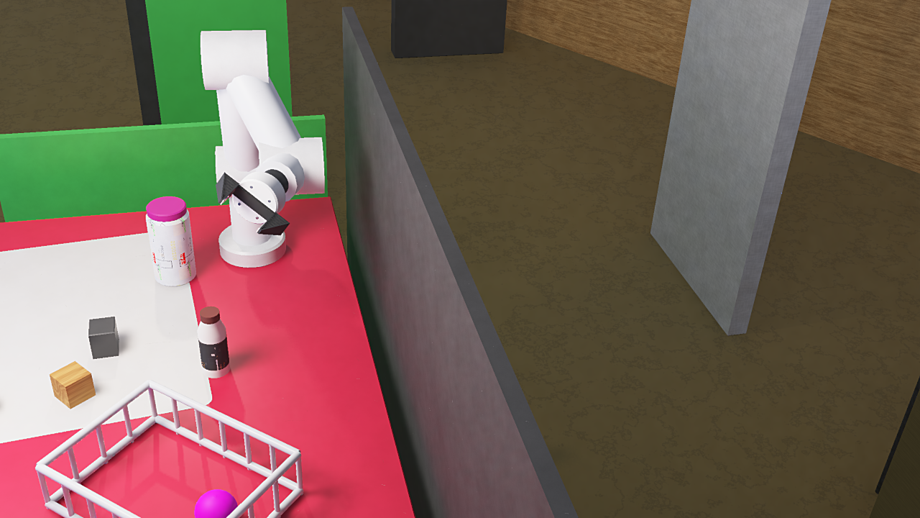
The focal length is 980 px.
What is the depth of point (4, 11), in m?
5.236
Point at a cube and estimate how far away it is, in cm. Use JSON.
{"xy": [72, 384], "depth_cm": 148.6}
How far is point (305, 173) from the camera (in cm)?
160.2
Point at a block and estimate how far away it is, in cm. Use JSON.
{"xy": [103, 337], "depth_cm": 158.3}
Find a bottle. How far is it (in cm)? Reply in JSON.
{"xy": [213, 343], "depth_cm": 153.9}
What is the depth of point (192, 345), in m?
1.642
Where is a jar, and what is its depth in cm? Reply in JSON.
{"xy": [170, 241], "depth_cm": 172.2}
